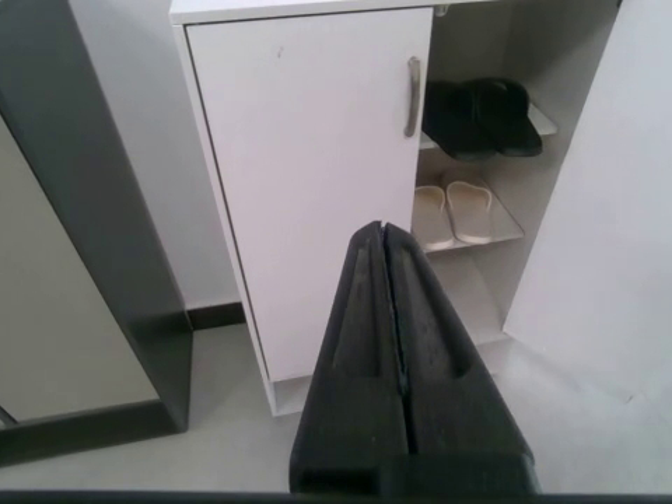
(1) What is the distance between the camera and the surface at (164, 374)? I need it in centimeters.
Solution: Roughly 92.7 cm.
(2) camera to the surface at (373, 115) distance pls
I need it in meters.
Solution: Its depth is about 0.580 m.
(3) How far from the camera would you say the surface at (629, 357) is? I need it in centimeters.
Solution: Roughly 80.9 cm from the viewpoint.
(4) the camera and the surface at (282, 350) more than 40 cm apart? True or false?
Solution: true
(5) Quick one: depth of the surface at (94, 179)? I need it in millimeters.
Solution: Maybe 708 mm.
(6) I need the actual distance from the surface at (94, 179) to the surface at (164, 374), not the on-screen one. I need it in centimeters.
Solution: 41.7 cm or so.
